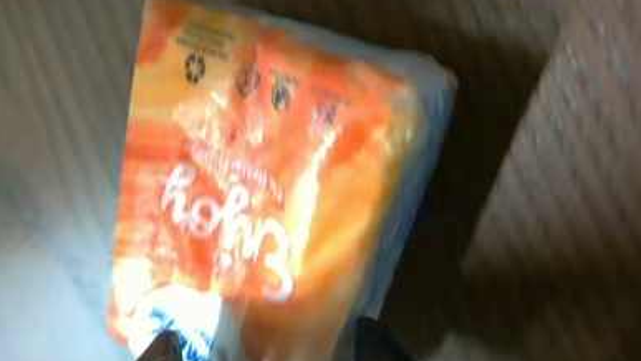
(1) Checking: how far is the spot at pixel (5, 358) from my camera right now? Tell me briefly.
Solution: That's 7.0 inches.
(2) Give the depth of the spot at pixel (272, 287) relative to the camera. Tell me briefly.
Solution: About 3.3 inches from the camera.
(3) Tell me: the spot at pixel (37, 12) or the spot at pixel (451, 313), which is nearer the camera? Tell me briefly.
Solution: The spot at pixel (451, 313).
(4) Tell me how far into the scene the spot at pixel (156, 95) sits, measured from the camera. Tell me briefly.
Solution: The camera is 3.5 inches from the spot at pixel (156, 95).
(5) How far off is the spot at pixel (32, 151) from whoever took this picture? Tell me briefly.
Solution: Maybe 5.8 inches.
